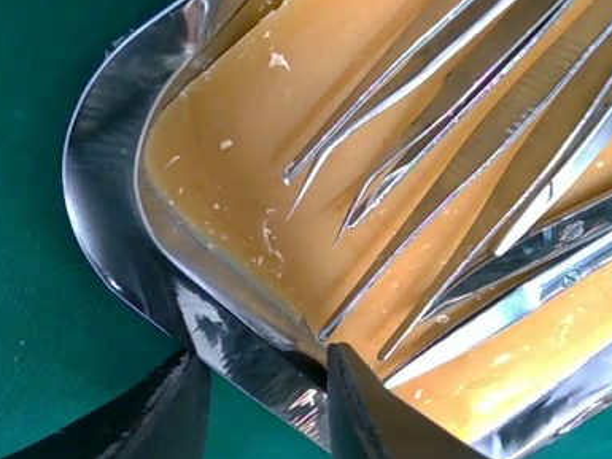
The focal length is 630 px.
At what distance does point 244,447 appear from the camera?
6.85 inches

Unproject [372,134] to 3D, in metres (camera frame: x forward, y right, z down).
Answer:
(0.133, 0.014, -0.020)

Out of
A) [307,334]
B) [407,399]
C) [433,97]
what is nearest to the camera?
[433,97]

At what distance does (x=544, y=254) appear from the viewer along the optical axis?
6.56 inches

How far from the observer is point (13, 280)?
123 mm

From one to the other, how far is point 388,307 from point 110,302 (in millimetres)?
69

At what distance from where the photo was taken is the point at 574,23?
133 millimetres

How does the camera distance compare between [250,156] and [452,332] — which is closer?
[250,156]

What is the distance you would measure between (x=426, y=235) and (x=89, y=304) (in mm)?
80

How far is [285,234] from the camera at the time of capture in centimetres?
13.9

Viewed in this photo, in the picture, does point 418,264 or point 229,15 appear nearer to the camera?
point 229,15

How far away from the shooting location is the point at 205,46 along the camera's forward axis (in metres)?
0.112

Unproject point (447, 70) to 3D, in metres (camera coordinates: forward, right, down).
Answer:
(0.131, 0.029, -0.032)

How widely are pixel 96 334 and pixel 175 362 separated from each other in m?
0.026

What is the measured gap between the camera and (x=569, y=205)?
16.0 centimetres

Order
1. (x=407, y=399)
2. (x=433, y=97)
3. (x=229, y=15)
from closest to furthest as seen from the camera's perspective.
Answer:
(x=229, y=15) < (x=433, y=97) < (x=407, y=399)

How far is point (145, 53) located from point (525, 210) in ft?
0.321

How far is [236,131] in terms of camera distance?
4.82 inches

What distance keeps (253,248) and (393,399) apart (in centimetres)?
5.1

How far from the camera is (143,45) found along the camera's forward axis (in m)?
0.108

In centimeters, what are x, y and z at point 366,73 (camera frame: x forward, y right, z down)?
(12.6, 1.2, -3.1)

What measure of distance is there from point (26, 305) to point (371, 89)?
8.4 centimetres

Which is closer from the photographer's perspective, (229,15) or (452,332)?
(229,15)
